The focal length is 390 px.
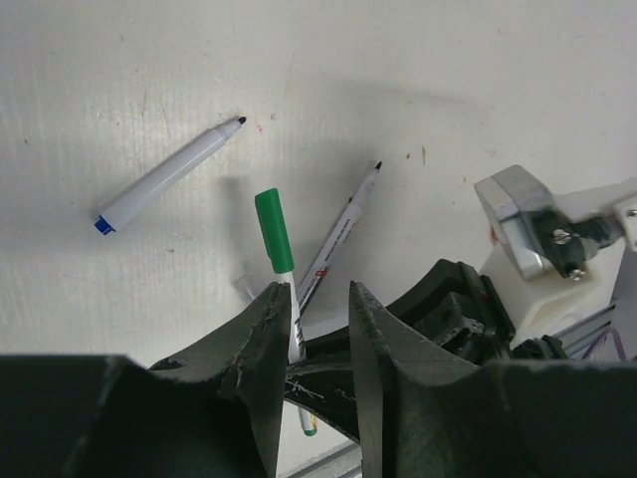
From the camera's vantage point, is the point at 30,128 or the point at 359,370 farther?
the point at 30,128

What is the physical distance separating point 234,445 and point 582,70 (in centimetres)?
47.3

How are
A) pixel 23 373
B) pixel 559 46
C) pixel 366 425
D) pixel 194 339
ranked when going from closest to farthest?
1. pixel 23 373
2. pixel 366 425
3. pixel 194 339
4. pixel 559 46

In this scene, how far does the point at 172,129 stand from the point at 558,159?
1.274 ft

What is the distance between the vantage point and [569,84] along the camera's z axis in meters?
0.377

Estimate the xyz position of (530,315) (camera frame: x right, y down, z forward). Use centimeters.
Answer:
(9.1, 3.1, 16.7)

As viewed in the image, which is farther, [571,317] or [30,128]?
[571,317]

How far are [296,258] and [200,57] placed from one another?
12.2cm

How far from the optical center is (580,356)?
619 millimetres

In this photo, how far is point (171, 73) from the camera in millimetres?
177

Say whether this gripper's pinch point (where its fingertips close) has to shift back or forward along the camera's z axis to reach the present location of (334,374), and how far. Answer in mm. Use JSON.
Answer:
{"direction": "forward", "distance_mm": 56}

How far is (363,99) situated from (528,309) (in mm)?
153

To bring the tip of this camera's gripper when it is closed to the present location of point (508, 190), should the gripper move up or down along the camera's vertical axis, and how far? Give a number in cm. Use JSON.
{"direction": "up", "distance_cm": 4.1}

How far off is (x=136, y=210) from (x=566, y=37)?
398 millimetres

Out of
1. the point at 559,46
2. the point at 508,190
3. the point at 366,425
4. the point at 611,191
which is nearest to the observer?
the point at 366,425

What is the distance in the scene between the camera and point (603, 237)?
0.487 feet

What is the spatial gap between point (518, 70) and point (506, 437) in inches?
14.48

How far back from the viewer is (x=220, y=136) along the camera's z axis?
19.2 centimetres

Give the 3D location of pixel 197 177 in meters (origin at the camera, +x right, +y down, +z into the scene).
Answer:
(-0.061, -0.033, 0.196)

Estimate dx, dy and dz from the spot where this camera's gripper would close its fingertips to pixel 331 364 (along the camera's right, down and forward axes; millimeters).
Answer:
(7, 46, 55)

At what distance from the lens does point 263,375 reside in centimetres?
7.9

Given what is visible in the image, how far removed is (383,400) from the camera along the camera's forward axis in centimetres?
6.3

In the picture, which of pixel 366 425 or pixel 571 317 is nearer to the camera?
pixel 366 425

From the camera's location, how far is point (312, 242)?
0.248m

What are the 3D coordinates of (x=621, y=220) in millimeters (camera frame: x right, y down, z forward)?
(111, -8, 142)

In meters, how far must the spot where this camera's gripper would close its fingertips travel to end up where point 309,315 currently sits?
0.116

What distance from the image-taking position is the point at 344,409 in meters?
0.211
